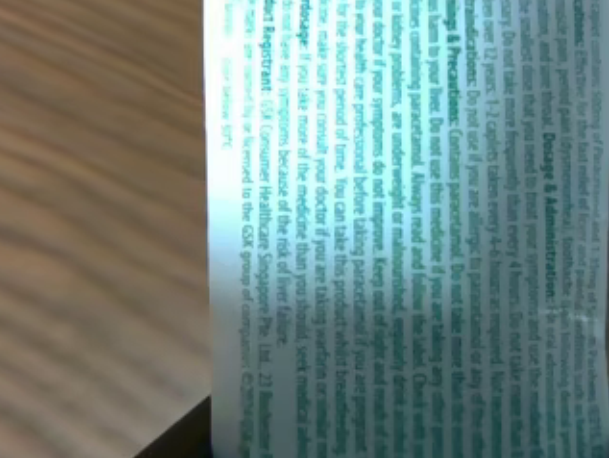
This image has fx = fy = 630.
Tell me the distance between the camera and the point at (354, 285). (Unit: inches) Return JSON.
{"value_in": 3.0}
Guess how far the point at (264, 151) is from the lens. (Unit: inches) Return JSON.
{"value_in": 3.1}
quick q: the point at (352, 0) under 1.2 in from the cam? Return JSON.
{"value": false}
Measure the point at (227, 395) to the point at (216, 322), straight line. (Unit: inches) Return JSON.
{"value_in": 0.4}
